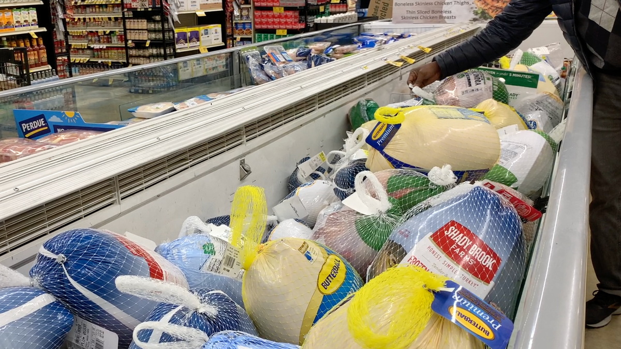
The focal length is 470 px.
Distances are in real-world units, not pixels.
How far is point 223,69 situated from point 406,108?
1.96 metres

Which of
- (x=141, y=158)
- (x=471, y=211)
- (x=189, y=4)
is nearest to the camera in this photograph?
(x=471, y=211)

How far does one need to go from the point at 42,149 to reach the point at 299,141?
101 cm

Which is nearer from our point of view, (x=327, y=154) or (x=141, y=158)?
(x=141, y=158)

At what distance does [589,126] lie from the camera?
4.40 feet

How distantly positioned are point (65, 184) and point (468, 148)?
112 centimetres

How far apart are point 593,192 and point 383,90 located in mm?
1345

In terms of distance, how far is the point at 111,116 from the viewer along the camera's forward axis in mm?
2561

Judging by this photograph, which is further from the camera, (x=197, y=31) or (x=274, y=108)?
(x=197, y=31)

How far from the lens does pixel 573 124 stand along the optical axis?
1.33 meters

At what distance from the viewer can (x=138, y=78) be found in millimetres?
2740

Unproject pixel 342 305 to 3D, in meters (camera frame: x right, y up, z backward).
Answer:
(0.06, -0.23, -0.81)

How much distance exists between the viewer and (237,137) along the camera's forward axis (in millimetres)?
1666

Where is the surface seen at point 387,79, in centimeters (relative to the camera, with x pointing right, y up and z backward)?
(50, 62, -304)

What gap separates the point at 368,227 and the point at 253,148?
680 mm

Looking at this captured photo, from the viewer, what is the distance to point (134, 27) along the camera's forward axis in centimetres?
736

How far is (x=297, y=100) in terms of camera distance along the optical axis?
1.98 meters

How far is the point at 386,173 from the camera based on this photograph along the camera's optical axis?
4.81 ft

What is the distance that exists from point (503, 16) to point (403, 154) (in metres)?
1.35

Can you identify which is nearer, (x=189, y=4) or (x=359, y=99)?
(x=359, y=99)

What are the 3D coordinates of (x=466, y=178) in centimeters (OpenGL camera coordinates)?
(50, -1, -150)

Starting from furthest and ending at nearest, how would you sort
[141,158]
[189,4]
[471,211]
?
1. [189,4]
2. [141,158]
3. [471,211]

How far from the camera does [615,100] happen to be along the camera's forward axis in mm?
1965
